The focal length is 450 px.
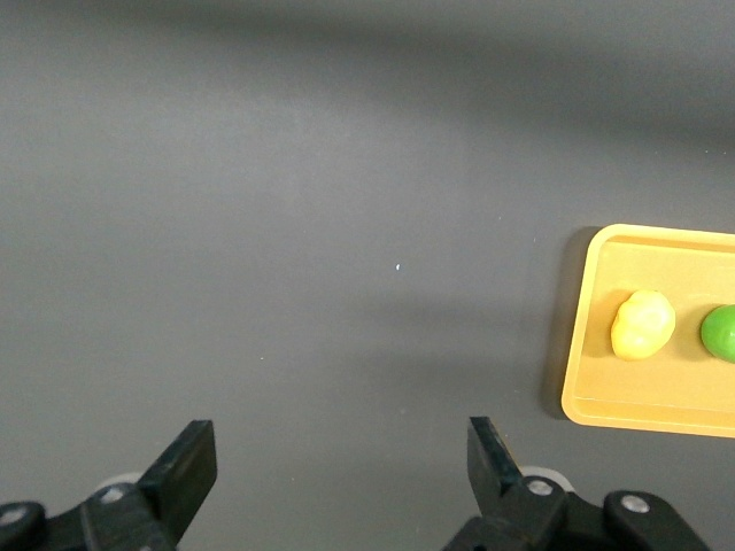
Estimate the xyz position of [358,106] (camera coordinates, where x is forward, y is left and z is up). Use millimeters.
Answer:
(543, 15, 213)

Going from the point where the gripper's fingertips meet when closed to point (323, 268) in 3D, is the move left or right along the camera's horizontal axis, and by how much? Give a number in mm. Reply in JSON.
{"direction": "left", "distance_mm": 52}

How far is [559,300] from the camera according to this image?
1.913 ft

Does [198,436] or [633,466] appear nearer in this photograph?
[198,436]

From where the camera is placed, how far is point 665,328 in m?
0.538

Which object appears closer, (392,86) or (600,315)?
(392,86)

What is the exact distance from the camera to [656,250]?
0.566 m

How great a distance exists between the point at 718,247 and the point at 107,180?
0.771 meters

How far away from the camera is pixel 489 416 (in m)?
0.614

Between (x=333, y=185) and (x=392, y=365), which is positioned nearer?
(x=333, y=185)

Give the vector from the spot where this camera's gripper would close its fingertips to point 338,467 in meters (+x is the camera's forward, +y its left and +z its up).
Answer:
(0.466, 0.036, -0.204)

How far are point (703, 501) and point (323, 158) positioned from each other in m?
0.716

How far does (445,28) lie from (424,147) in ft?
0.459

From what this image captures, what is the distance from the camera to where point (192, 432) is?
140mm

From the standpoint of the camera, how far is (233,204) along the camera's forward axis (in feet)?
1.857

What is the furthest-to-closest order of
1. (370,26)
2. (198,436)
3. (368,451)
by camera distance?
(368,451), (370,26), (198,436)

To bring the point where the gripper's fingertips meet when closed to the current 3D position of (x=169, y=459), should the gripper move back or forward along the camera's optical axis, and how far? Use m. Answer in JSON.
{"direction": "back", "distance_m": 0.042}

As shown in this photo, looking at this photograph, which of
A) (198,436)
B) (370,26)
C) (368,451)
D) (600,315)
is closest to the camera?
(198,436)

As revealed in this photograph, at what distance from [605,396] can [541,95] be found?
405mm

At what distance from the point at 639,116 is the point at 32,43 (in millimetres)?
741

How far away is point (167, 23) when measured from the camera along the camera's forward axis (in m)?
0.528

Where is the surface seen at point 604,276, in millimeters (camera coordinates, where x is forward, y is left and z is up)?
(572, -302, 6)

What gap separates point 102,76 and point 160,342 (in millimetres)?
342

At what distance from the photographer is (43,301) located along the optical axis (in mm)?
590

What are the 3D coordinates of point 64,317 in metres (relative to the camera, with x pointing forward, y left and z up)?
(0.594, 0.412, -0.050)

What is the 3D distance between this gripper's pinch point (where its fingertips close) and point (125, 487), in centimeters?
7.5

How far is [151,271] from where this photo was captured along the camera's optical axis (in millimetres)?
582
